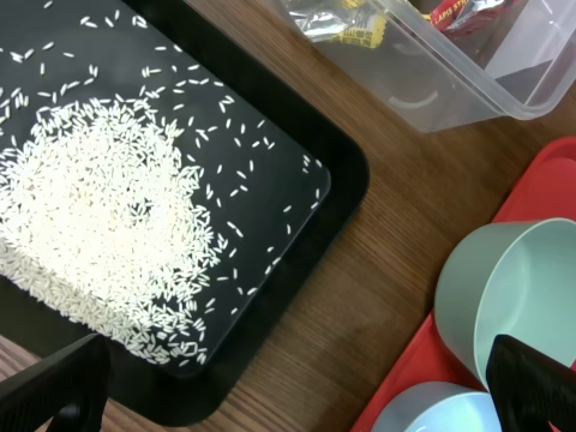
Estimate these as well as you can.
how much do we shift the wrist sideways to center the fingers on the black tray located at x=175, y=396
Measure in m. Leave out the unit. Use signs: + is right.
-0.073
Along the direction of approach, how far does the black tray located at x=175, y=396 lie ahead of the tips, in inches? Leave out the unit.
3.3
